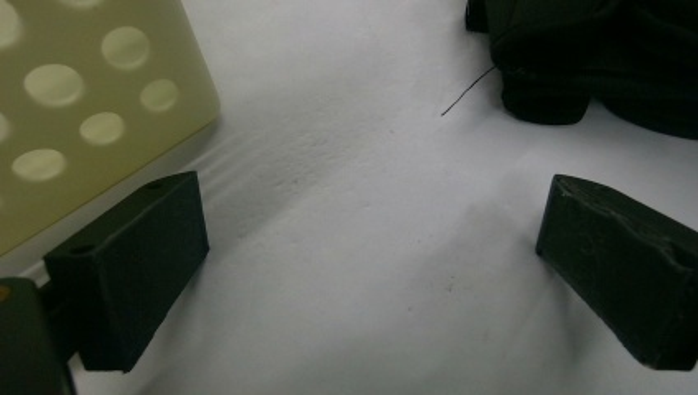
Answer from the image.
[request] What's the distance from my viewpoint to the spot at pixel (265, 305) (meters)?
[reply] In this image, the depth of the spot at pixel (265, 305) is roughly 0.092 m.
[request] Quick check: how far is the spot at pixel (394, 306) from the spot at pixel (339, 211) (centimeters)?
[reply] In the real scene, the spot at pixel (394, 306) and the spot at pixel (339, 211) are separated by 3.0 cm, point to point.
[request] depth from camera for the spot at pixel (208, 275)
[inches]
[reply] Measured from the camera, the spot at pixel (208, 275) is 3.7 in away.
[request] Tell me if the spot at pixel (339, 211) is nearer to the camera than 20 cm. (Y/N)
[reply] Y.
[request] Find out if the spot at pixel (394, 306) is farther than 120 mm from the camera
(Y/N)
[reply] N.
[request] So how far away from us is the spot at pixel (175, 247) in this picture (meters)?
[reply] The distance between the lens and the spot at pixel (175, 247) is 0.075 m.
